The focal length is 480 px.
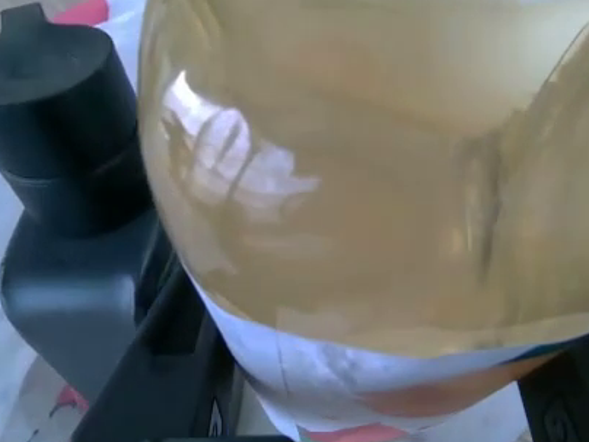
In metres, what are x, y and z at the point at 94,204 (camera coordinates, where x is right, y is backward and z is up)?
(-0.042, -0.103, 0.003)

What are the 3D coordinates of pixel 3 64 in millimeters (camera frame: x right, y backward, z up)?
(-56, -95, 30)

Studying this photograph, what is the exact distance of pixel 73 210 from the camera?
0.337 ft

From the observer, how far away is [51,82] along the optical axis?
0.295 feet

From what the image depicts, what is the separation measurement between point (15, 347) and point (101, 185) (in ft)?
0.406

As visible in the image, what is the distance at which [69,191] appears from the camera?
0.100 metres

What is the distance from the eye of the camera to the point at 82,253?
0.105m

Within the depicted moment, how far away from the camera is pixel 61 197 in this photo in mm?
101

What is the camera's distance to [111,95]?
0.096 m

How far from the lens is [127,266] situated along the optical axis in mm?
102

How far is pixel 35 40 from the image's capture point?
101 millimetres

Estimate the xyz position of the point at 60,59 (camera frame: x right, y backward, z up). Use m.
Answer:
(-0.045, -0.095, 0.031)

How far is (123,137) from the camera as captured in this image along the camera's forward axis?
0.101 meters
